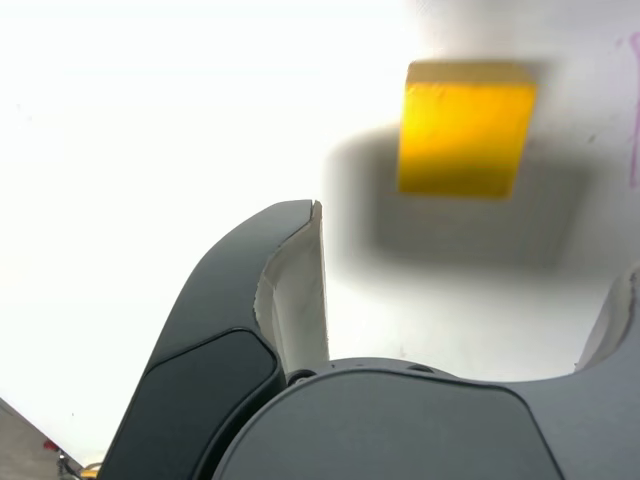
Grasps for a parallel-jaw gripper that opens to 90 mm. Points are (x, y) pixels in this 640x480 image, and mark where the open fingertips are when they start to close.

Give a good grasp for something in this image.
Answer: [[376, 115], [540, 123]]

